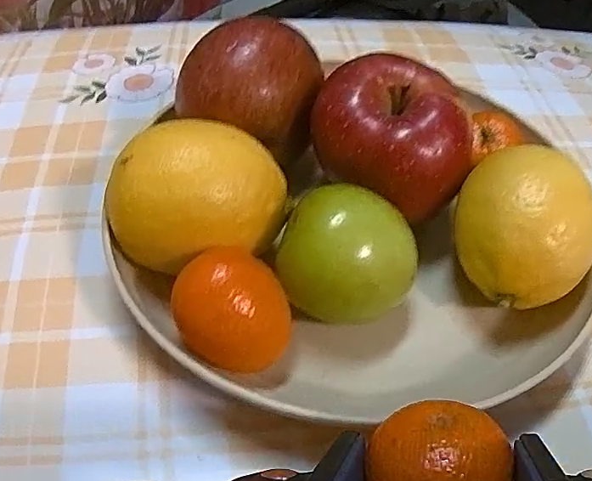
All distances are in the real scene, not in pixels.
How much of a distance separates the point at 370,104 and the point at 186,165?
0.070 meters

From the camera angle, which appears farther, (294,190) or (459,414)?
(294,190)

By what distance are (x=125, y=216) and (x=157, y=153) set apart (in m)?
0.023

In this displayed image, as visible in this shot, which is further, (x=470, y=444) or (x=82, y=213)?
(x=82, y=213)

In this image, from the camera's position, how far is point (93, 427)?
19.7cm

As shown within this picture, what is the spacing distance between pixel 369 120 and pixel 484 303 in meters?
0.081

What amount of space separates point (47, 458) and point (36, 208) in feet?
0.387

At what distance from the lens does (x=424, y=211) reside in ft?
0.750

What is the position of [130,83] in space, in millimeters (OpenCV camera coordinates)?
(-94, -86, 336)

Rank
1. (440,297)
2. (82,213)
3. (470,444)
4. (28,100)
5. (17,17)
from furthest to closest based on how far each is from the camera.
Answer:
(17,17), (28,100), (82,213), (440,297), (470,444)

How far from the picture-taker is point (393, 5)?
134.2 cm

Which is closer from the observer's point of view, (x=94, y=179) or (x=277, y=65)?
(x=277, y=65)

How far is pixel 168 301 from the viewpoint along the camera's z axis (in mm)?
210

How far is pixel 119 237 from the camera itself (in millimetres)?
212

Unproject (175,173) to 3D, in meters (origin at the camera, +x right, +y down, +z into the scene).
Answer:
(-0.039, -0.022, 0.202)

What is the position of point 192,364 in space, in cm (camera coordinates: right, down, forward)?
(-3.1, 3.6, 18.3)

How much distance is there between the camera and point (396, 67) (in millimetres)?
233

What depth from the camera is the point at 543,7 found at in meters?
1.114

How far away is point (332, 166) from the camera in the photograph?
0.768ft

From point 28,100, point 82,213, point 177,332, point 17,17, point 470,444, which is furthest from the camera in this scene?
point 17,17

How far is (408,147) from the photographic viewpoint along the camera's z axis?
220 mm

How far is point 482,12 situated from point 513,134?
4.055 ft

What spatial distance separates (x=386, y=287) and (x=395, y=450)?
7.7cm
